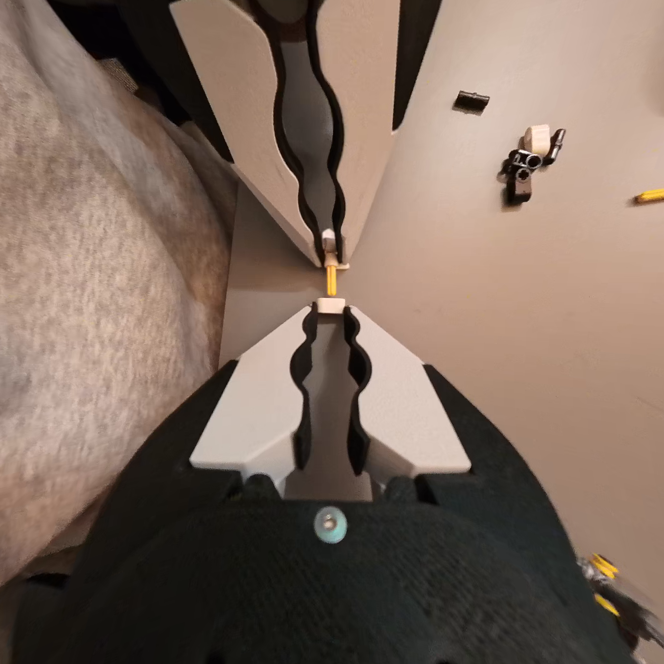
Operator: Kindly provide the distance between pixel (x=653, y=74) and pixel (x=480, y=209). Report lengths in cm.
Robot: 10.5 centimeters or so.
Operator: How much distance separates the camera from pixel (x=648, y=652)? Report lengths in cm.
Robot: Close to 13.9 centimeters.
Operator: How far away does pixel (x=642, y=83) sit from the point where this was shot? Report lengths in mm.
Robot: Estimated at 141 millimeters.
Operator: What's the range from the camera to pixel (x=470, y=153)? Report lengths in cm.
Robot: It's about 15.0 centimeters away.
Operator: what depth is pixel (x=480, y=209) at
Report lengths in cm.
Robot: About 14.9 centimeters.
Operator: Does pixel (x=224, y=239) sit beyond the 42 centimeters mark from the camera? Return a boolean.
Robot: false
